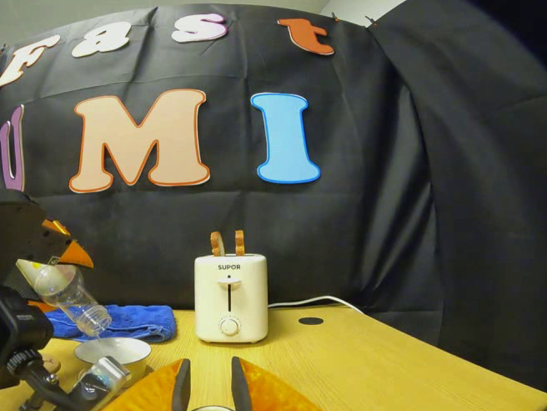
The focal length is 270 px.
[request] Please identify which of point column 250, row 160 and point column 68, row 341 is nearest the camera.
[reply] point column 68, row 341
[request] I want to know how far point column 163, row 153 is from point column 228, row 185. In centimetres, please. Just the number.
[reply] 19.8
[request] Find the depth of point column 61, row 220. In centimetres, please. Just the number.
[reply] 56.6
[request] Report the depth value at point column 228, row 185. In centimetres, please. Just the number.
[reply] 67.4
[request] How far away from the viewer does point column 265, row 154 sit (centimetres)? Just the number.
[reply] 70.3
[request] Looking at this photo, what's the depth of point column 163, row 153 (centimetres)? Just the number.
[reply] 64.2
[request] Let me know the depth of point column 373, row 209. In centimetres, please. Just the number.
[reply] 71.9
